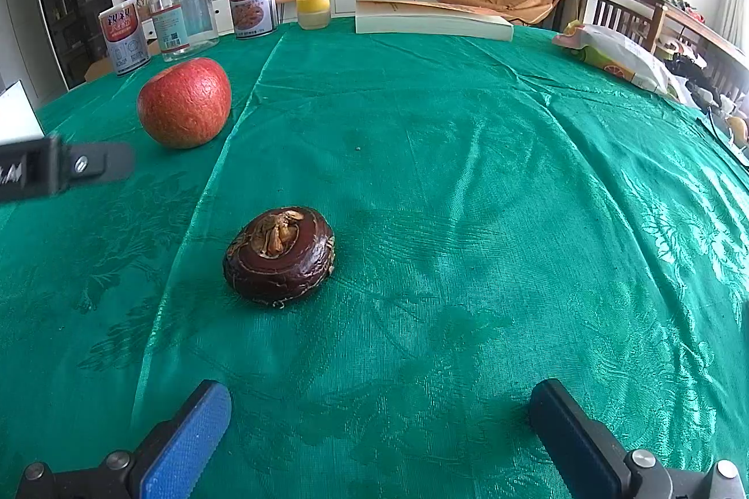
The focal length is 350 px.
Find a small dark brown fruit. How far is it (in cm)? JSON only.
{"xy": [282, 253], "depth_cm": 12.5}
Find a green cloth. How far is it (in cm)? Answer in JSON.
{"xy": [530, 217], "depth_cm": 16.4}
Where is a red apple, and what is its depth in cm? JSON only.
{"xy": [183, 106], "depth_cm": 17.3}
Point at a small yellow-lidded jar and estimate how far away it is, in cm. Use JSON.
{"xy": [314, 10], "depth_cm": 36.6}
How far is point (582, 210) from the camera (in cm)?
16.8
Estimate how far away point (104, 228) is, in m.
0.16
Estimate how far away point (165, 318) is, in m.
0.13
